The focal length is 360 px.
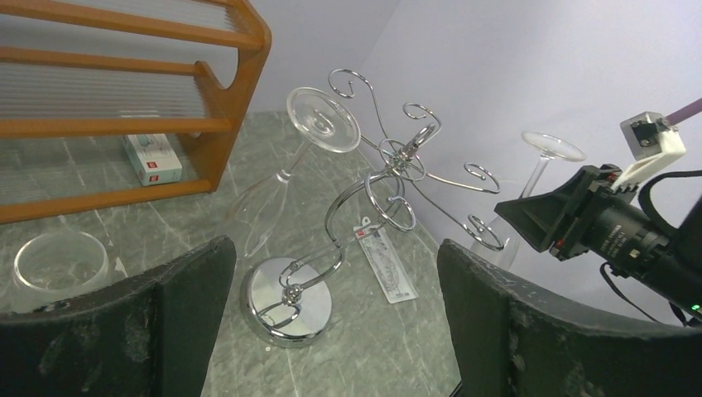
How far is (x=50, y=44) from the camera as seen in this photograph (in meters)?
0.467

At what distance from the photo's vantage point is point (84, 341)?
0.064 meters

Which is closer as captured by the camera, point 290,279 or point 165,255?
point 165,255

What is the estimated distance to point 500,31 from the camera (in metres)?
0.708

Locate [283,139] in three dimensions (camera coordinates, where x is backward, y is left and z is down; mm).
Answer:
(-823, 153, -141)

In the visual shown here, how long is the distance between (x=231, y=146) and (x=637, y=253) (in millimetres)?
514

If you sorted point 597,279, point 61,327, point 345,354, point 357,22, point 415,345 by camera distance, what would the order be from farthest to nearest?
point 357,22 → point 597,279 → point 415,345 → point 345,354 → point 61,327

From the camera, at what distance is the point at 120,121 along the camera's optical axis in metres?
0.429

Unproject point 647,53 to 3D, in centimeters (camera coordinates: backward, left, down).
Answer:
(-57.4, -48.3, -23.9)

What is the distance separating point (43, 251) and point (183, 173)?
1.108ft

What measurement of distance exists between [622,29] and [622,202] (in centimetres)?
43.2

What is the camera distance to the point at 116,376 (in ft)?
0.242

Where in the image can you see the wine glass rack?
[285, 300]

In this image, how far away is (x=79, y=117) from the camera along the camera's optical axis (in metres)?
0.481

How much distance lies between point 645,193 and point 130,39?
0.697 m

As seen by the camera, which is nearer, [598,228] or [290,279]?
[598,228]

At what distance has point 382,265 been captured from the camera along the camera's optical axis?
0.707 metres

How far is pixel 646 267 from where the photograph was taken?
0.307 m
